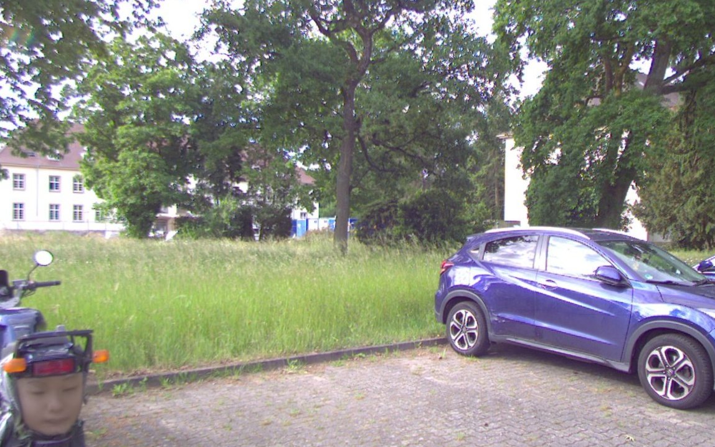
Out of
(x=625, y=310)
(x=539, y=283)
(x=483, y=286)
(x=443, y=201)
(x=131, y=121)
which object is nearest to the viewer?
(x=625, y=310)

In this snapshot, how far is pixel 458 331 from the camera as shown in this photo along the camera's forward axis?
25.6ft

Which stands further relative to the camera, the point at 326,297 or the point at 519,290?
the point at 326,297

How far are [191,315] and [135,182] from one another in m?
42.2

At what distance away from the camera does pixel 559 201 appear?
30858 mm

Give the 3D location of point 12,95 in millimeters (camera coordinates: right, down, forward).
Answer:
(-13487, -4827, 25153)

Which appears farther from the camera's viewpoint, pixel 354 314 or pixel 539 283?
pixel 354 314

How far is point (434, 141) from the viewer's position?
94.2 feet

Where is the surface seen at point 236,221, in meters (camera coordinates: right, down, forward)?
(-9.07, -0.17, 47.17)

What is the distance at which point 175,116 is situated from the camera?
161 ft

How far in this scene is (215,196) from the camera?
48.5 meters

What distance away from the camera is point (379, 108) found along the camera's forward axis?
19.7 m

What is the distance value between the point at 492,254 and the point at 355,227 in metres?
28.2

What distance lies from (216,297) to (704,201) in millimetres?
41534

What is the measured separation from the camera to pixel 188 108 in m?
46.7

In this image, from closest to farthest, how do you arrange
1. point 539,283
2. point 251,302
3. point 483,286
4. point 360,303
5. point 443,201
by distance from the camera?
point 539,283 → point 483,286 → point 251,302 → point 360,303 → point 443,201

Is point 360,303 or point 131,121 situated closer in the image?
point 360,303

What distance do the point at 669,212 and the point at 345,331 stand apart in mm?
41164

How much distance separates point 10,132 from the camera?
26537 mm

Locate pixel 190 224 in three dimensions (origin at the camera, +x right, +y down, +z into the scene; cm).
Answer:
(-1276, 6, 4840)

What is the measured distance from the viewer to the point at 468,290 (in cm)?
747

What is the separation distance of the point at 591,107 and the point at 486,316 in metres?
20.3

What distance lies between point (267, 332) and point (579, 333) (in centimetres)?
353
